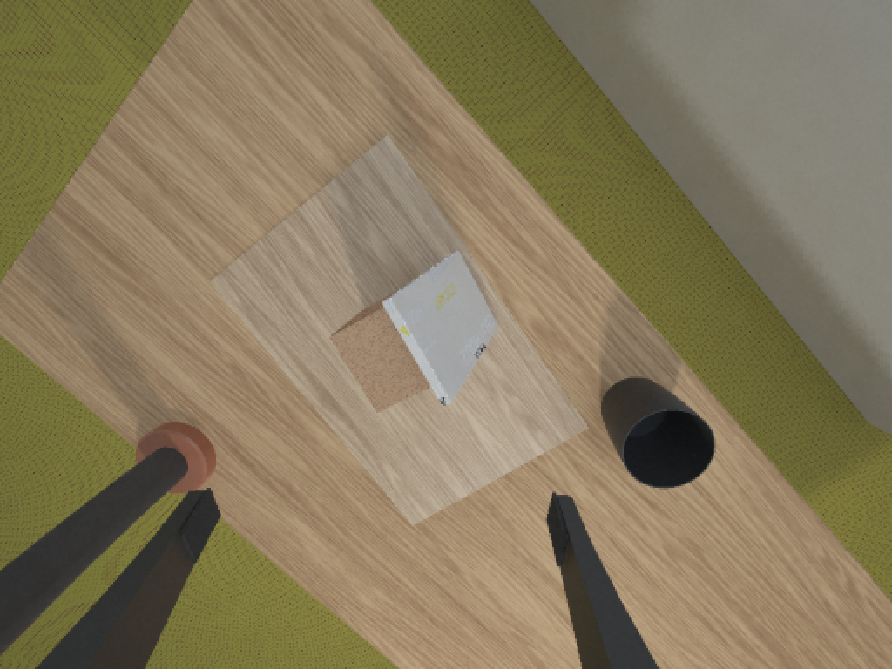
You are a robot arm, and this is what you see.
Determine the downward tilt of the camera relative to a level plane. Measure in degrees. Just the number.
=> 74
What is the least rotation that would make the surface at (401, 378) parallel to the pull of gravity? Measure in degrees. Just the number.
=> 90
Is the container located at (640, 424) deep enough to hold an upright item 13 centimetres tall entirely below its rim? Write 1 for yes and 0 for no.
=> 0
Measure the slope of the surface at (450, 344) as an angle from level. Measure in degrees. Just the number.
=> 72
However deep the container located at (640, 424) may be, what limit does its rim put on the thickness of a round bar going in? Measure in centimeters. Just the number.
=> 8
